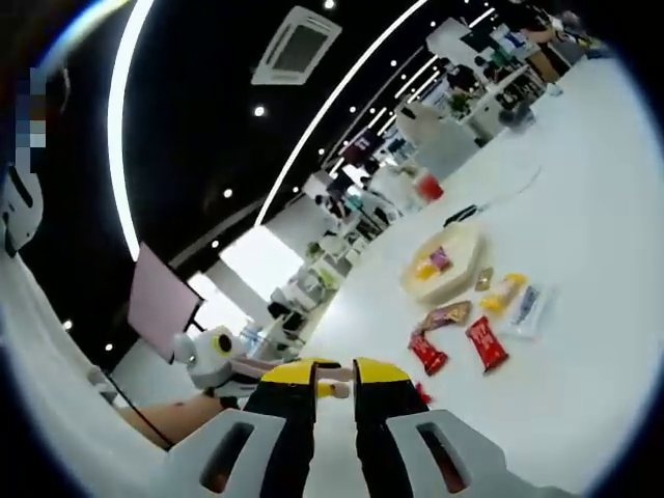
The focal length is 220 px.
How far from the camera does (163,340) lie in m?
0.753

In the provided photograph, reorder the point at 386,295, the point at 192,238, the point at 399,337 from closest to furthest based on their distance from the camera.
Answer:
the point at 399,337 < the point at 386,295 < the point at 192,238

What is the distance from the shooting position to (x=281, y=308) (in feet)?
8.545

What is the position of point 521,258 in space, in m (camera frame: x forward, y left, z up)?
(0.243, -0.277, -0.002)

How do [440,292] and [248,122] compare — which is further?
[248,122]

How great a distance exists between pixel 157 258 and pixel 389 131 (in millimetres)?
5691

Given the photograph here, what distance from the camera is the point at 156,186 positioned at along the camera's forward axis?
204.9cm

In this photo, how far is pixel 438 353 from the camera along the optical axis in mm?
261

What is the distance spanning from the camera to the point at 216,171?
116.48 inches

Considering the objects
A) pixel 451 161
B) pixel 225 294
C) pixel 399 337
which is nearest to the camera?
pixel 399 337

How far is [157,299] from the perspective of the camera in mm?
677

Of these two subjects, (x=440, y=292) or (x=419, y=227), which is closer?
(x=440, y=292)

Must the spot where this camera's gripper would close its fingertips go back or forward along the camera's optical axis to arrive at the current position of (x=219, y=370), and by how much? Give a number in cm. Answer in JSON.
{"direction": "forward", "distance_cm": 7.0}

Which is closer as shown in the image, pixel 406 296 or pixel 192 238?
pixel 406 296

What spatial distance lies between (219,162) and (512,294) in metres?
3.655

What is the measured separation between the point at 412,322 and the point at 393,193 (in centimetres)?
67.6

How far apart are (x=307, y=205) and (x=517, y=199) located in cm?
583.4

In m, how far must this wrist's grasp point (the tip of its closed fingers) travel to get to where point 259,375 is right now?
0.142

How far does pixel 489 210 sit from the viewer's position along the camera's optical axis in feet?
1.357

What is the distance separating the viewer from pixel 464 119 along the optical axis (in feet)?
6.740

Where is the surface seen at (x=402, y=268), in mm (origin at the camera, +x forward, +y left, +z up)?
(630, -194, -32)

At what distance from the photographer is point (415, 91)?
432.5cm

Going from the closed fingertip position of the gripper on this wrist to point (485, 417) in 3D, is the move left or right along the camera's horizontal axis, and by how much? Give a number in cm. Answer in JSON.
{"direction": "right", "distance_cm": 13.7}

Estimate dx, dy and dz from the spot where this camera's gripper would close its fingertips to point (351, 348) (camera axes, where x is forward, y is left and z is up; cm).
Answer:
(38.2, -2.5, -16.8)

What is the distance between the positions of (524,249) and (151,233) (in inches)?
157.52

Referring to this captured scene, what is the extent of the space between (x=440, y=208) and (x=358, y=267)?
20.32 inches

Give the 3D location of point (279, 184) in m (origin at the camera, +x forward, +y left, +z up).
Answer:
(4.777, 1.313, 1.695)
